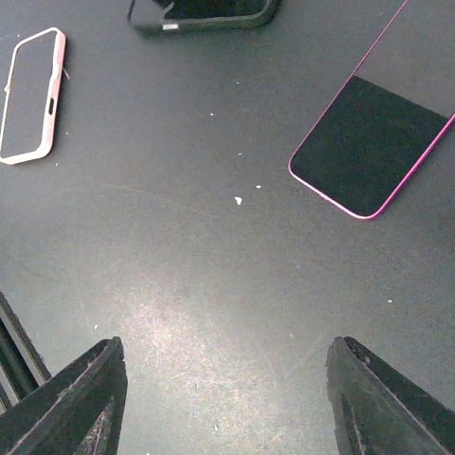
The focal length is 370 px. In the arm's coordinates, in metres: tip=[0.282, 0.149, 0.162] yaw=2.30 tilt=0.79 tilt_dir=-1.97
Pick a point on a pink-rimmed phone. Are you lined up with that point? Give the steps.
Pink-rimmed phone: at (440, 47)
Going straight down, the gripper lands at: (325, 335)
Gap right in the image ≈ 0.085 m
Gap up in the image ≈ 0.173 m
Image right, in the arm's axes = (cos(yaw), sin(yaw)) = (cos(2.30), sin(2.30)) = (-0.666, 0.746)
Image up, in the arm's axes = (-sin(yaw), cos(yaw)) = (-0.746, -0.666)
Move = gap right * image right + gap up * image up = 0.085 * (-0.666, 0.746) + 0.173 * (-0.746, -0.666) = (-0.186, -0.052) m
Goal = tip + move = (0.282, 0.149) + (-0.186, -0.052) = (0.096, 0.097) m
Distance to move = sqrt((-0.186)^2 + (-0.052)^2) = 0.193 m
Lined up (within 0.02 m)? 0.193 >= 0.02, so no
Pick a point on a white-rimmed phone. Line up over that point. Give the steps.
White-rimmed phone: at (37, 59)
Going straight down, the gripper lands at: (325, 335)
Gap right in the image ≈ -0.288 m
Gap up in the image ≈ 0.293 m
Image right, in the arm's axes = (cos(yaw), sin(yaw)) = (cos(2.30), sin(2.30)) = (-0.666, 0.746)
Image up, in the arm's axes = (-sin(yaw), cos(yaw)) = (-0.746, -0.666)
Move = gap right * image right + gap up * image up = -0.288 * (-0.666, 0.746) + 0.293 * (-0.746, -0.666) = (-0.027, -0.410) m
Goal = tip + move = (0.282, 0.149) + (-0.027, -0.410) = (0.255, -0.261) m
Distance to move = sqrt((-0.027)^2 + (-0.410)^2) = 0.411 m
Already lined up (within 0.02 m)? 0.411 >= 0.02, so no
